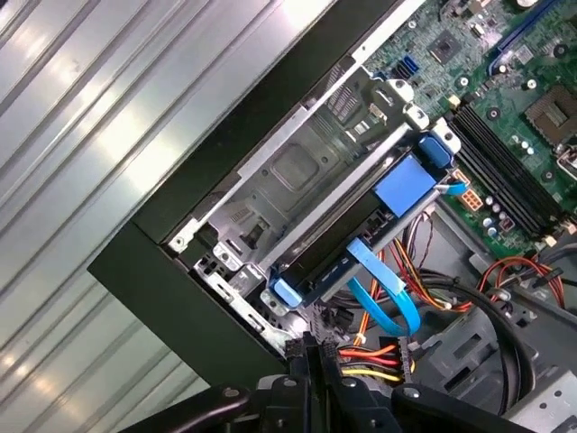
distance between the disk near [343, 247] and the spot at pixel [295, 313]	4.9 centimeters
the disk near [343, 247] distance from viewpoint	19.3 centimeters
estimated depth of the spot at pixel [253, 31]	32.8 centimeters
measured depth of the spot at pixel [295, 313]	20.6 centimeters
